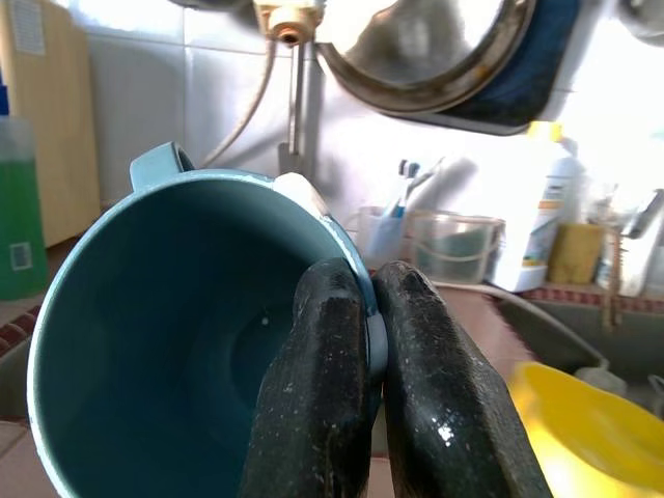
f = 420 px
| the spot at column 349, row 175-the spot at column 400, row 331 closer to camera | The spot at column 400, row 331. |
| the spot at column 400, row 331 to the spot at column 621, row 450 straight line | 10.0 inches. |
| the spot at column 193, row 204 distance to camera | 3.6 inches. |
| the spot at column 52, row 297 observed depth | 3.1 inches. |
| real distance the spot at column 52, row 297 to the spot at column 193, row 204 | 1.3 inches. |
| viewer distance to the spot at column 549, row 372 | 9.7 inches. |
